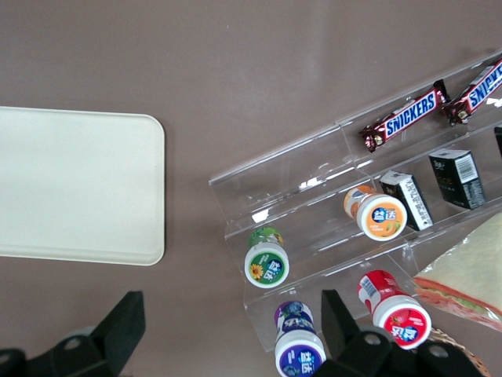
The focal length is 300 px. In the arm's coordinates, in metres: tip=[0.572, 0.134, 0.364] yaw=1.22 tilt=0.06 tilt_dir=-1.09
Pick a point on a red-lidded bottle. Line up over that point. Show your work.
Red-lidded bottle: pixel (396, 310)
Spot straight below the gripper: (258, 182)
Offset right in the picture ≈ 0.147 m
Offset up in the picture ≈ -0.102 m
Picture right, in the arm's axes = (cos(yaw), sin(yaw)) = (cos(1.22), sin(1.22)) = (0.344, 0.939)
Picture up, in the arm's axes = (-sin(yaw), cos(yaw)) = (-0.939, 0.344)
Move = offset right * picture right + offset up * picture up = 0.147 * (0.344, 0.939) + (-0.102) * (-0.939, 0.344) = (0.146, 0.103) m
Target = tip + move = (0.572, 0.134) + (0.146, 0.103) = (0.718, 0.237) m
Length of the move = sqrt(0.146^2 + 0.103^2) = 0.179 m
Lined up already (within 0.02 m)? 0.179 >= 0.02, so no
